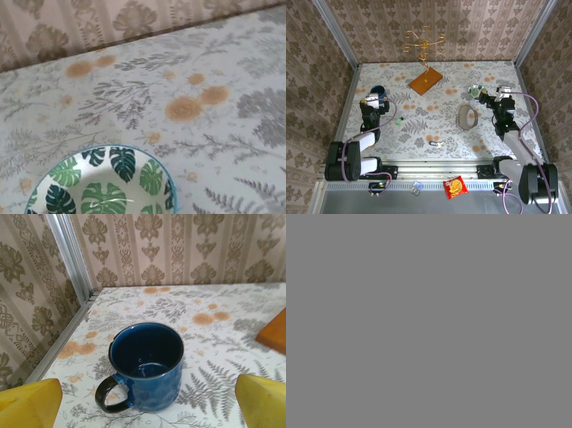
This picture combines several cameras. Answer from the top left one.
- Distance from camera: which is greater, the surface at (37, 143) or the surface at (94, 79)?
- The surface at (94, 79)
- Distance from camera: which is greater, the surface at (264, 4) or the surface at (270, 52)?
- The surface at (264, 4)
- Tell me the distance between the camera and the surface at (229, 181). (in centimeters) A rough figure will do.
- 34 centimetres
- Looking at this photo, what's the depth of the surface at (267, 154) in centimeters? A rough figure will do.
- 35 centimetres
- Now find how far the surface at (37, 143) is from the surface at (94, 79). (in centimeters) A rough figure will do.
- 12 centimetres
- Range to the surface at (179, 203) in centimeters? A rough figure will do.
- 33 centimetres
